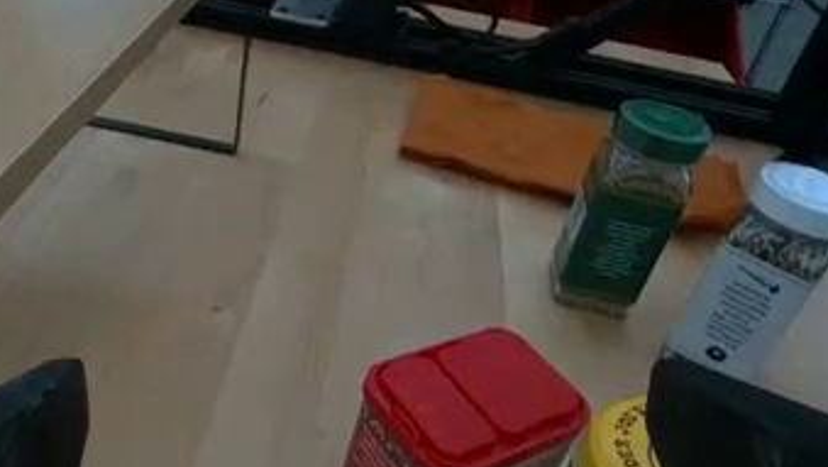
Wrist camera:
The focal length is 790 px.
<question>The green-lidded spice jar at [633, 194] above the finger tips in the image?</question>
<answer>Yes.</answer>
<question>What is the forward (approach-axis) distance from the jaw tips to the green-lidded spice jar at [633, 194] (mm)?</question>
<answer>I'd say 274 mm.</answer>
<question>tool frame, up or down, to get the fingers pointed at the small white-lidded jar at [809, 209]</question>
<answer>In gripper coordinates, pointing straight at the small white-lidded jar at [809, 209] requires the gripper to move down.</answer>
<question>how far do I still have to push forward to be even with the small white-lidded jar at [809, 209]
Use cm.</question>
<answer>22 cm along the approach axis.</answer>
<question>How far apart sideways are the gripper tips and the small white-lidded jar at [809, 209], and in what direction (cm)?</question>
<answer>For the small white-lidded jar at [809, 209]: 20 cm to the right.</answer>
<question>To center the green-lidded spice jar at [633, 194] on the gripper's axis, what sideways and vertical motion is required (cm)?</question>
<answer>The in-plane displacement from the gripper axis to the green-lidded spice jar at [633, 194] amounts to 15 cm to the right and 4 cm down.</answer>
